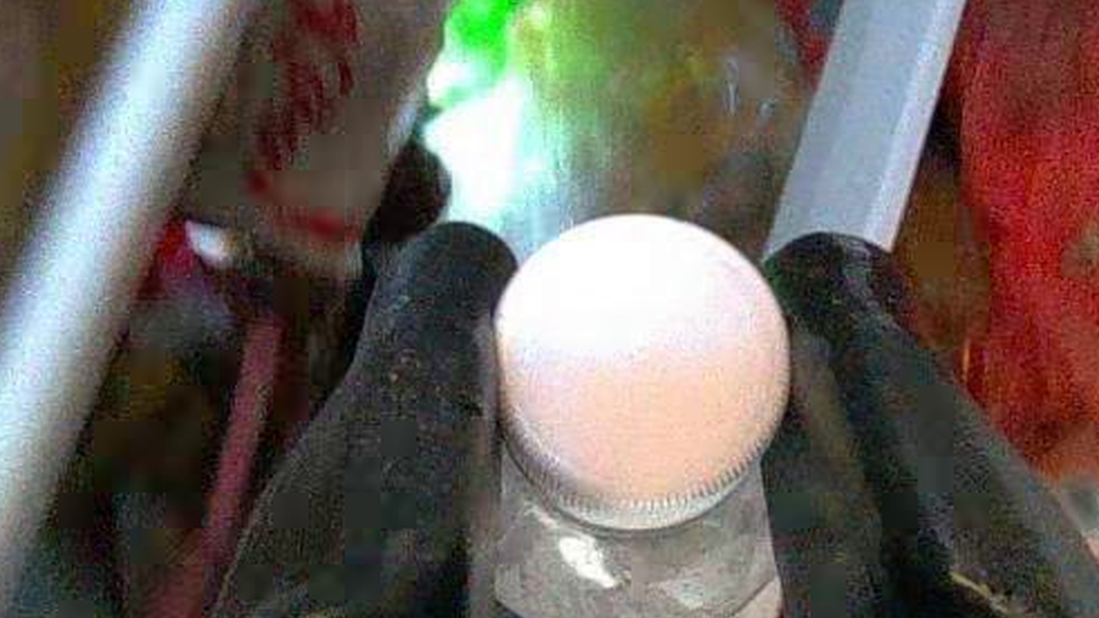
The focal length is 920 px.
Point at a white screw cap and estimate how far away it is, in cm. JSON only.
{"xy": [641, 332], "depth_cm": 8.4}
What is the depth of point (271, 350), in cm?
44.8
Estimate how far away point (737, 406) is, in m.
0.082
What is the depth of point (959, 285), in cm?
35.3
